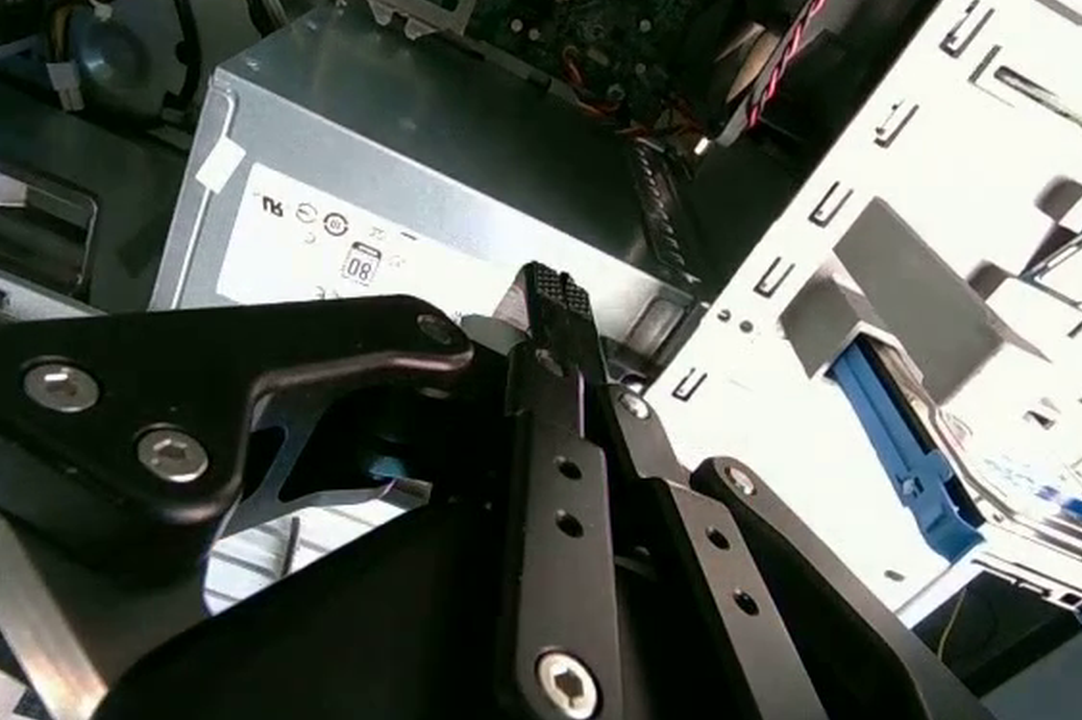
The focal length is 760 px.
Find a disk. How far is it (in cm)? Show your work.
Pixel: (896, 448)
Edge pixels: (883, 465), (928, 436)
Span in the image = sqrt((928 - 883)^2 + (465 - 436)^2) = 54 px
Real span ≈ 2.0 cm
Depth = focal length * real span / span in the image = 760 * 2.0 / 54 = 28.1 cm
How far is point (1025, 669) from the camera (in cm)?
177.8
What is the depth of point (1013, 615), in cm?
170.3
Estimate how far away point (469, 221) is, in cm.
20.3
